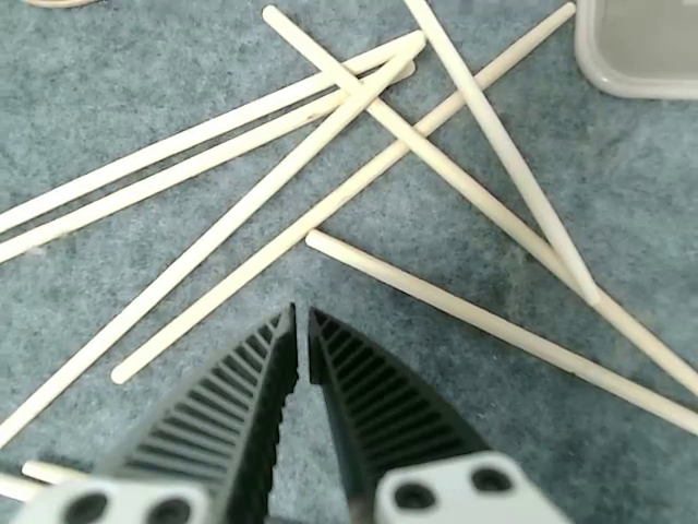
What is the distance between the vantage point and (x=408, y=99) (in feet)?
0.55

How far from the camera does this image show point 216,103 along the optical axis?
0.562 feet

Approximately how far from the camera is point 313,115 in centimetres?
16.5

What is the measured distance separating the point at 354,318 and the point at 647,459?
98mm

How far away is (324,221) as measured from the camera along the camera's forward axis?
0.16 metres

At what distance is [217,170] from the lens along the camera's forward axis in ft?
0.55

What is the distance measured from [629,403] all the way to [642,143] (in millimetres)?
83

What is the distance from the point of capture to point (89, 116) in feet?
0.57

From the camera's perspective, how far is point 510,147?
0.522 ft

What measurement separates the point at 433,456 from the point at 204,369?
0.05 meters

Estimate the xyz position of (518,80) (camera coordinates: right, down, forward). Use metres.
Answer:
(0.057, -0.061, 0.166)

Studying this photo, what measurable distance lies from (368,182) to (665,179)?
95 mm

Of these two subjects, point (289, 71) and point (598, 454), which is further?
point (289, 71)

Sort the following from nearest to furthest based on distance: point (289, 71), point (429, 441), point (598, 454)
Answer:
point (429, 441) → point (598, 454) → point (289, 71)

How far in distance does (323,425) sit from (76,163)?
4.83 inches

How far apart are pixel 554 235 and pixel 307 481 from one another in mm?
109

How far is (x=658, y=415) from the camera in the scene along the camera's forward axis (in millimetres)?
149

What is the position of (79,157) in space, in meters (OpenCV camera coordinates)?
(-0.093, -0.037, 0.172)

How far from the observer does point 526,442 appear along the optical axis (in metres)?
0.15

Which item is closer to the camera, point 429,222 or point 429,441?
point 429,441

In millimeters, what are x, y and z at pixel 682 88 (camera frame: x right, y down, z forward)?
(108, -57, 159)

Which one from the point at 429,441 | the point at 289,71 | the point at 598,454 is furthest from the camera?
the point at 289,71

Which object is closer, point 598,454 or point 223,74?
point 598,454
